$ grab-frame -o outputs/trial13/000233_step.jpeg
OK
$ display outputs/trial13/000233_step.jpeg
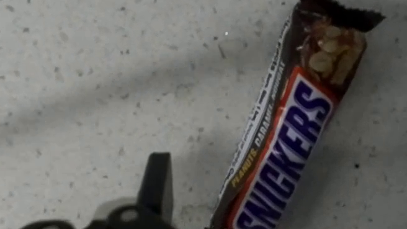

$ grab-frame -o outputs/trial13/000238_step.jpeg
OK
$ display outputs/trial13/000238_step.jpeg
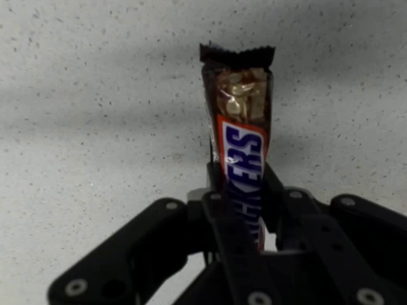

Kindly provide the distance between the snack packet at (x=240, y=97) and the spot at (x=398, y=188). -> 24.7 centimeters
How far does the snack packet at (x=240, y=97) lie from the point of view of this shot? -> 13.7 centimeters
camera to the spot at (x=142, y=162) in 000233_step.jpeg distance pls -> 21.0 centimeters
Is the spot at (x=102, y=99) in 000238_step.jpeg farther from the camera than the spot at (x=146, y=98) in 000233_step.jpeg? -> yes
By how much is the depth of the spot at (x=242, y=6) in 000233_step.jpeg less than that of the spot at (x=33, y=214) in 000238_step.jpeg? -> 10.6 centimeters
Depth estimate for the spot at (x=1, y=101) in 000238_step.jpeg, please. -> 22.8 centimeters
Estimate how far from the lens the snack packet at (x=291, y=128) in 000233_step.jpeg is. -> 18.1 centimeters
